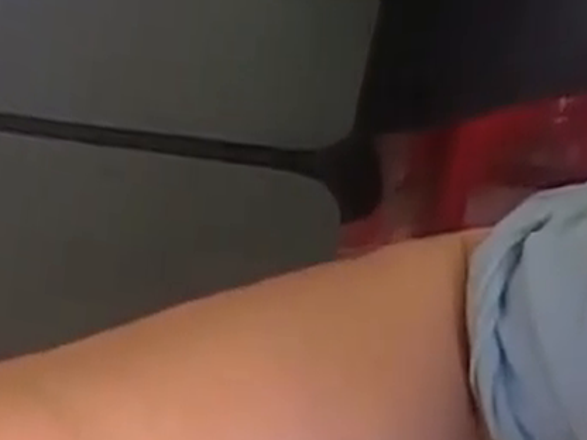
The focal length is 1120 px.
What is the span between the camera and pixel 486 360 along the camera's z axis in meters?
0.325

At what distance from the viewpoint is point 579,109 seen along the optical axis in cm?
133.2

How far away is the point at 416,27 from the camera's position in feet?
3.305

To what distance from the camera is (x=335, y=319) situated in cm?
33.5

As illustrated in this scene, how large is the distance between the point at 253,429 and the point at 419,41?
782 mm

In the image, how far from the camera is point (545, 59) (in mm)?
1229

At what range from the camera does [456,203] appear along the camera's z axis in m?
1.464

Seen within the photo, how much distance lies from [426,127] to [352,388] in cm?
93.7

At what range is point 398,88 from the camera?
111.7cm

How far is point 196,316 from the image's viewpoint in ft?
1.060

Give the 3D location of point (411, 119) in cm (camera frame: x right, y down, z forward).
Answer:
(12.2, -10.6, 120.0)

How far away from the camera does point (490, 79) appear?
1.204 meters

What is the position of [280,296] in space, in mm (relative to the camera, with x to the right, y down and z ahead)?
(-4, 23, 339)

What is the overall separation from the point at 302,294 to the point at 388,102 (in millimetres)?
810

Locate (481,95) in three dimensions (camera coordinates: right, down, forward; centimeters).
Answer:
(19.8, -13.3, 122.1)
